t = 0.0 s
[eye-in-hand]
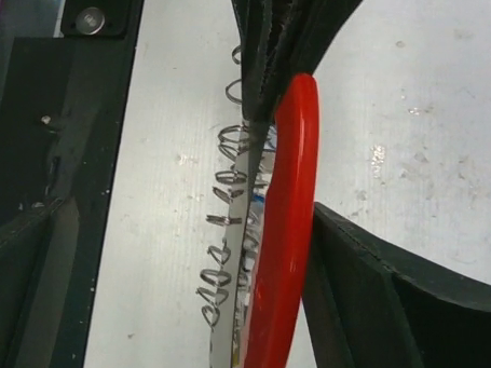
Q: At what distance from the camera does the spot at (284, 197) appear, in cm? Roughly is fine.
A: about 12 centimeters
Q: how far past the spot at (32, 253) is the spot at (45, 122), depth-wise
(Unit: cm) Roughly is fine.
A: about 33 centimeters
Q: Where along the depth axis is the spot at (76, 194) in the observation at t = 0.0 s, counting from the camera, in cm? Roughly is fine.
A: about 42 centimeters
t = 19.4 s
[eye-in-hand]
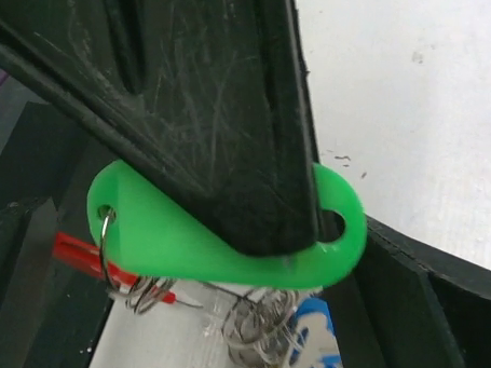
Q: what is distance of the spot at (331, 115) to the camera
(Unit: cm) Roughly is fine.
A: about 30 centimeters
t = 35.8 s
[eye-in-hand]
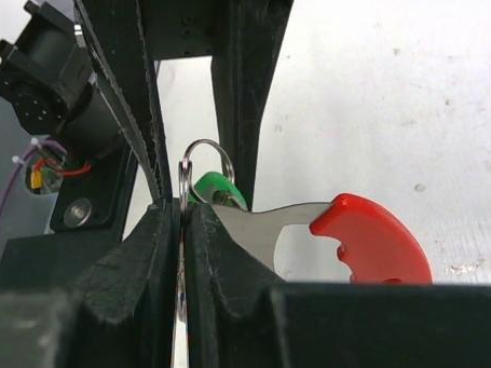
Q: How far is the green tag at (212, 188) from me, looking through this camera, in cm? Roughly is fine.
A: about 16 centimeters
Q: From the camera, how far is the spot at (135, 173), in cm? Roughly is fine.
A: about 44 centimeters
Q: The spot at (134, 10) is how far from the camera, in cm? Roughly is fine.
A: about 13 centimeters
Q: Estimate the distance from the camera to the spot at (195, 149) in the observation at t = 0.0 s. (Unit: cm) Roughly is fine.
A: about 42 centimeters
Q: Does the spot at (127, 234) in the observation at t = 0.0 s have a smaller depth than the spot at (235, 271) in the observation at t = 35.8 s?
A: no
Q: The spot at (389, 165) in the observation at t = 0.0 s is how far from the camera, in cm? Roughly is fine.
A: about 40 centimeters
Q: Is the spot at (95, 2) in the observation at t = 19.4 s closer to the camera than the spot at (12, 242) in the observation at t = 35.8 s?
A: yes
